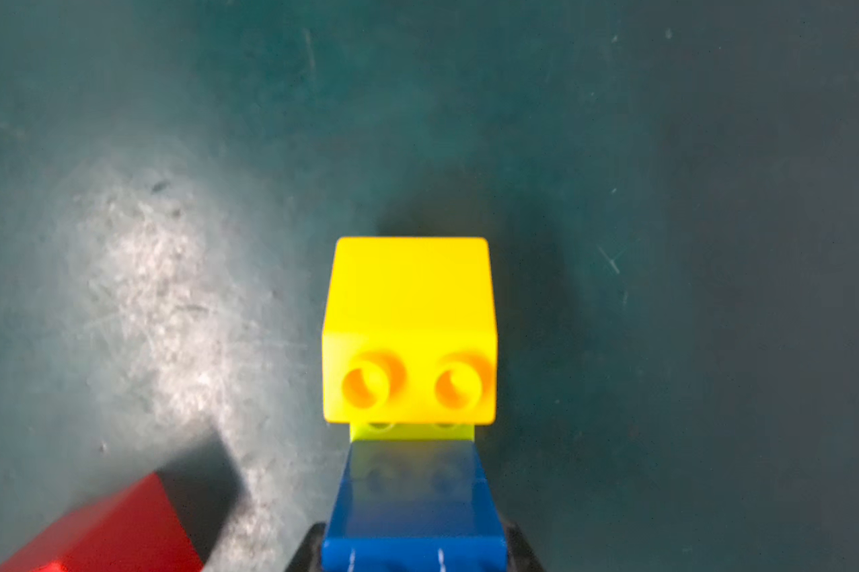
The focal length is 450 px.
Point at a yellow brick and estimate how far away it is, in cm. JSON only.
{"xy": [411, 331], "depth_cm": 9.1}
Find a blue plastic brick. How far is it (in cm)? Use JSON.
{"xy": [415, 544], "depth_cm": 7.6}
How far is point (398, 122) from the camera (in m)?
0.128
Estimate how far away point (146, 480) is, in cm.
13.0
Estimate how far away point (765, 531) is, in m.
0.142
